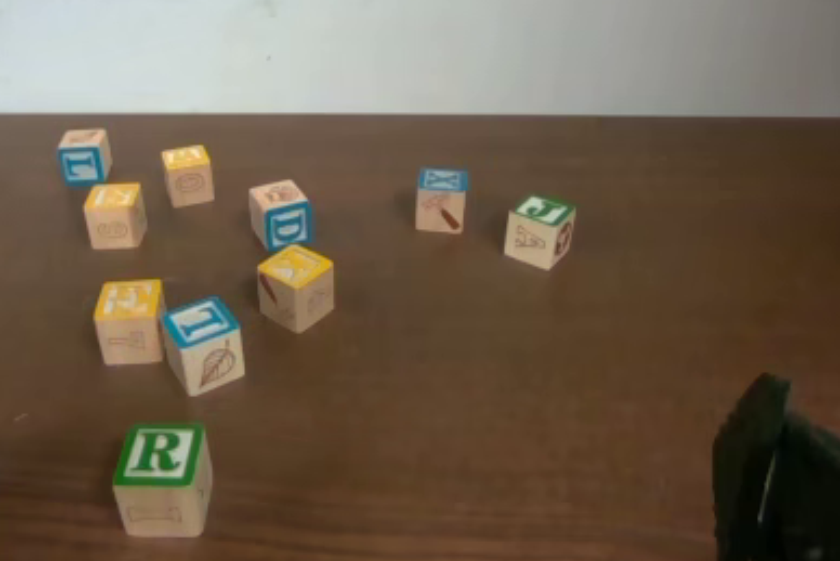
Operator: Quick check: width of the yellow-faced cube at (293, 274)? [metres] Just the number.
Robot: 0.041
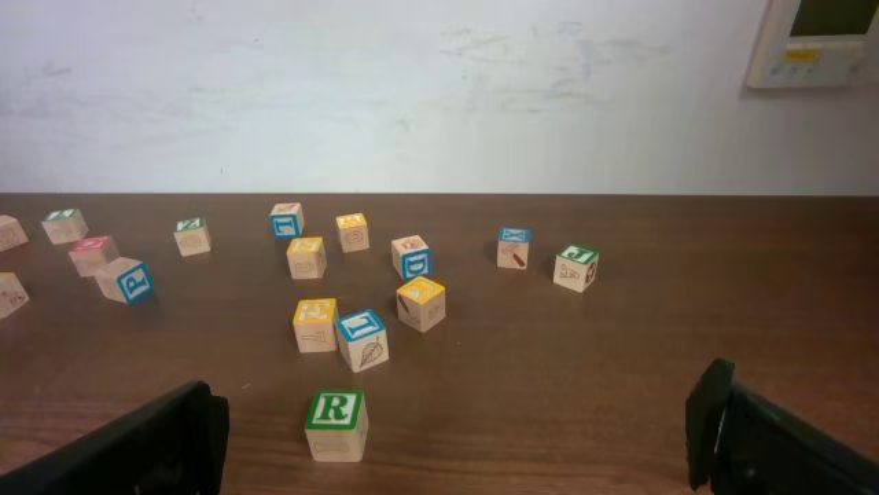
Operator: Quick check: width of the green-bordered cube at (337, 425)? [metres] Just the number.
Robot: 0.036
